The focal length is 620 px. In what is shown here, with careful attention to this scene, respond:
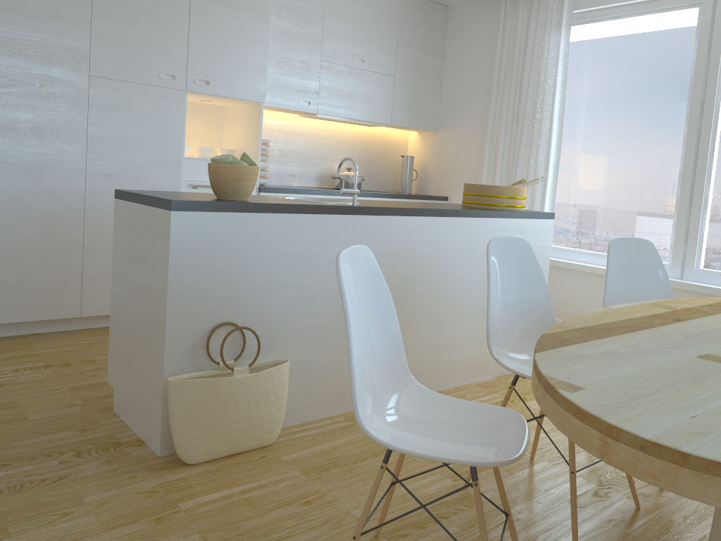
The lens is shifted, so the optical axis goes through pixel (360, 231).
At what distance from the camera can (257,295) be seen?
2484mm

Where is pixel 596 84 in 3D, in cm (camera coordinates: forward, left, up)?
(475, -180, 112)

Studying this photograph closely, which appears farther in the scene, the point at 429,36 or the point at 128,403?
the point at 429,36

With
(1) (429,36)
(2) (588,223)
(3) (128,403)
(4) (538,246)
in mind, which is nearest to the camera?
(3) (128,403)

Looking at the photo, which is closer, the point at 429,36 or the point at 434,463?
the point at 434,463

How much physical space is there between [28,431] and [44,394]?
0.41 meters

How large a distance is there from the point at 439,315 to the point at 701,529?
1.45 metres

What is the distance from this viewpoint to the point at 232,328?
2.43m

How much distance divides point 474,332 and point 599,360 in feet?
6.74

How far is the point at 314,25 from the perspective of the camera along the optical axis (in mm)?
4871

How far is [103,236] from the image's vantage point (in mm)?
3834

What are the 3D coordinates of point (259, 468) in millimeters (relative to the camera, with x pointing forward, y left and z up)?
(2266, 367, -864)

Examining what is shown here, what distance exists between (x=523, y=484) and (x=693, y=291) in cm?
249

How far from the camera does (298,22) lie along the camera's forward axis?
4772 mm

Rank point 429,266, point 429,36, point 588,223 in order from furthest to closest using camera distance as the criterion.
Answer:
point 429,36, point 588,223, point 429,266

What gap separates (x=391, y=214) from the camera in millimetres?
2899

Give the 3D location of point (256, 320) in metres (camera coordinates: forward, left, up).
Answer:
(2.50, 0.42, -0.36)

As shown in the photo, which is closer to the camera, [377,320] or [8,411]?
[377,320]

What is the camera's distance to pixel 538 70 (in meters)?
4.95

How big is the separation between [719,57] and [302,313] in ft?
10.8

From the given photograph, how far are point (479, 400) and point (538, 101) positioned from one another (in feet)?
8.88

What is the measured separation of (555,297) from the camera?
4919 mm

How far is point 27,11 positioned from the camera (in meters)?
3.43
